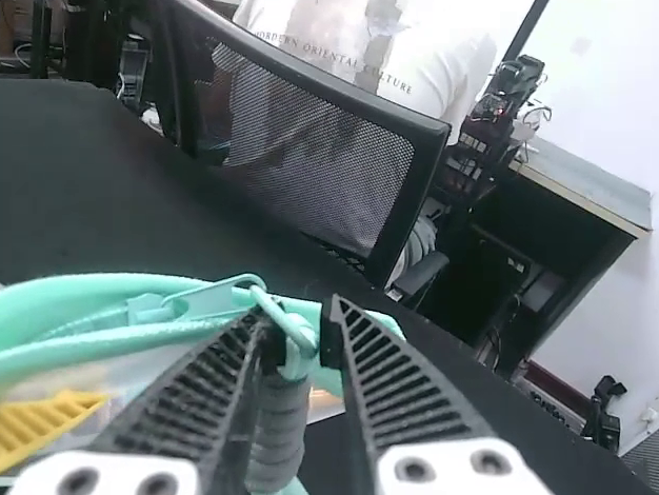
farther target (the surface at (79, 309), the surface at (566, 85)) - The surface at (566, 85).
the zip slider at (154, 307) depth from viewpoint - 4.8 inches.
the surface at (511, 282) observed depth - 58.2 inches.
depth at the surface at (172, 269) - 17.0 inches.
